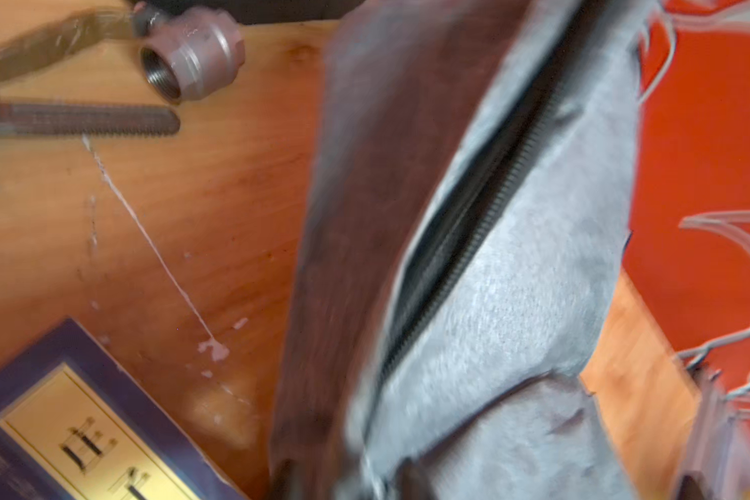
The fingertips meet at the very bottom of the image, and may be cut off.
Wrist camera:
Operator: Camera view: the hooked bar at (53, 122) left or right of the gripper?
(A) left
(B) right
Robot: A
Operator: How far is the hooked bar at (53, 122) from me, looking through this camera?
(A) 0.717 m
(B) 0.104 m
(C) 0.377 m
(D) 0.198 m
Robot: D
